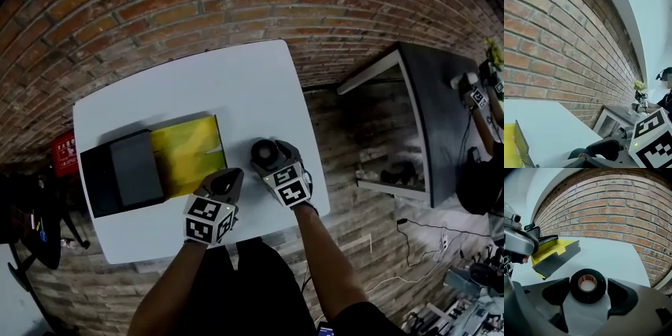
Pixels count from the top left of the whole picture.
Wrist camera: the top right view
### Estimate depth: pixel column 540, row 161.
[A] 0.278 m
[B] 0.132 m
B

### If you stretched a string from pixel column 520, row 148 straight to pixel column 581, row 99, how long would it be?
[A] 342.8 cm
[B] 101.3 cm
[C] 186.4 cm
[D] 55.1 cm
D

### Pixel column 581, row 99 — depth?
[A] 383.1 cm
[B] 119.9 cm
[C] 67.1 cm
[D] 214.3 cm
C

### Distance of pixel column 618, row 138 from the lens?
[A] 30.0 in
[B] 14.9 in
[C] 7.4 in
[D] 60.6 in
C

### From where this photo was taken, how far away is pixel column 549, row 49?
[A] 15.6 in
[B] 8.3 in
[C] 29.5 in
A

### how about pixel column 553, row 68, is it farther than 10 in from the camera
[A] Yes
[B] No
A

